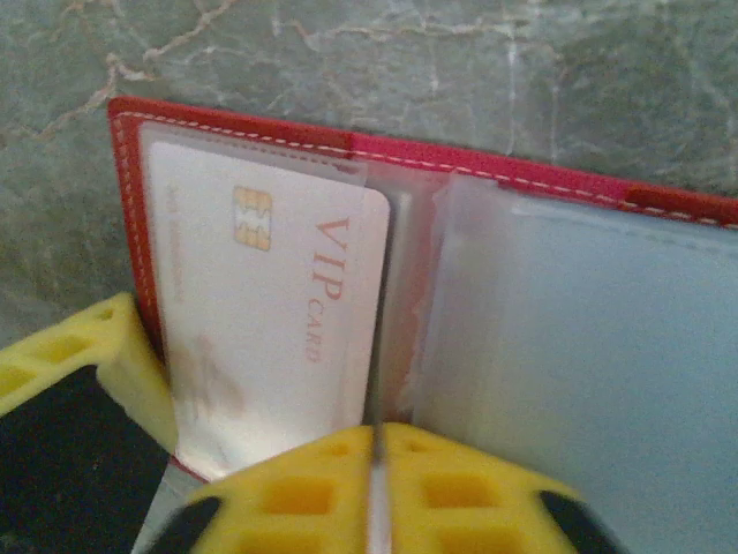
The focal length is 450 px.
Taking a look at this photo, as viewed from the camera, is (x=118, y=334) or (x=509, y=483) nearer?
(x=509, y=483)

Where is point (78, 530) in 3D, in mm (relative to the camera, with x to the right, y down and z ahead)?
(-59, 51, 89)

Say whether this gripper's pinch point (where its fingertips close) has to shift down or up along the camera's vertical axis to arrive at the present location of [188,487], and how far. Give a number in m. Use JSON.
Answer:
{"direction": "down", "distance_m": 0.033}

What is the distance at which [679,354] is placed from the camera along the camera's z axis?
64mm

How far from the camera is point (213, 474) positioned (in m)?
0.120

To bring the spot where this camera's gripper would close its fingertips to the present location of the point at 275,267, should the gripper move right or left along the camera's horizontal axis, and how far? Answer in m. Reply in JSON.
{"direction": "left", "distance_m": 0.020}

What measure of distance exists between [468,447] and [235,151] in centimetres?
7.2

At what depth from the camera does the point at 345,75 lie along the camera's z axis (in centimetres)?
7.8

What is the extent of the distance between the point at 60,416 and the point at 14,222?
0.292ft

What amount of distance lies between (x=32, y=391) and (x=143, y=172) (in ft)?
0.164

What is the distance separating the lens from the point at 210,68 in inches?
3.52

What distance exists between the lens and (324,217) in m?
0.083

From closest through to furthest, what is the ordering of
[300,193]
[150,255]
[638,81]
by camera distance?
[638,81], [300,193], [150,255]

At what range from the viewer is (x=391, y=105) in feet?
0.249

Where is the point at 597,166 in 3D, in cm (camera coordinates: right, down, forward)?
(3.3, -1.5, 6.5)

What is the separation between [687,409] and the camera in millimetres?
65

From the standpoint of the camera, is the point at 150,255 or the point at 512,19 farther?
the point at 150,255

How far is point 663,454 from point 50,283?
0.166 meters

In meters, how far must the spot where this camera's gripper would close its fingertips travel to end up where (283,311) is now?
0.033

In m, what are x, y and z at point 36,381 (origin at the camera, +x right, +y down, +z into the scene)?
(-0.065, 0.021, 0.086)

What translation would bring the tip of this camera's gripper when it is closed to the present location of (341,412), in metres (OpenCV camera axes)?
(-0.007, -0.006, 0.001)

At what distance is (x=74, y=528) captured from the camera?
0.088 meters

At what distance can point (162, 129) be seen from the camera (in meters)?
0.096

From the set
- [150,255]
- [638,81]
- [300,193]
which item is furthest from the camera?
[150,255]

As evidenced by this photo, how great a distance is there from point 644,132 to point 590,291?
0.076ft

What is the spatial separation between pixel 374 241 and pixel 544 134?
0.106ft

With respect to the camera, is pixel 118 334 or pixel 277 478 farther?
pixel 118 334
